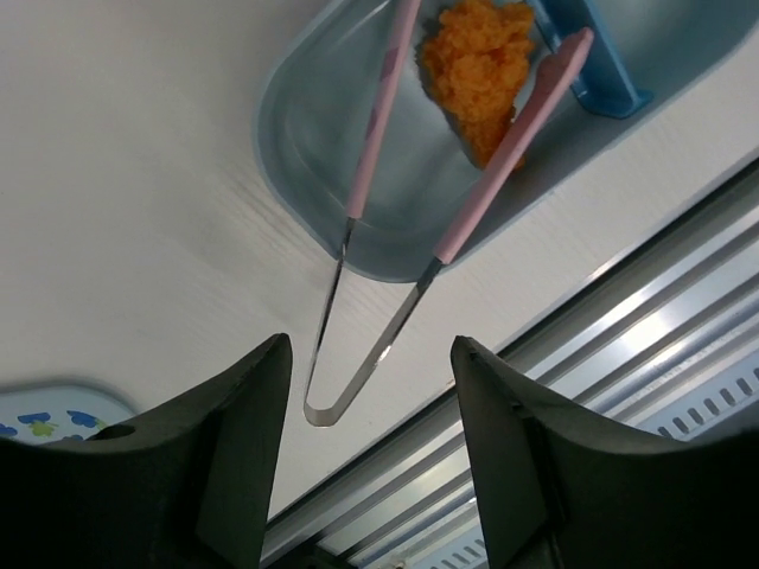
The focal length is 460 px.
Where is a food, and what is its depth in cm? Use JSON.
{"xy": [476, 62], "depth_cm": 15.7}
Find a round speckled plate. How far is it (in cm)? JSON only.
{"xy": [49, 414], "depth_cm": 25.5}
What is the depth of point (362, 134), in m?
0.201
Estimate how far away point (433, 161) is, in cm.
20.9
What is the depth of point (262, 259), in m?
0.229
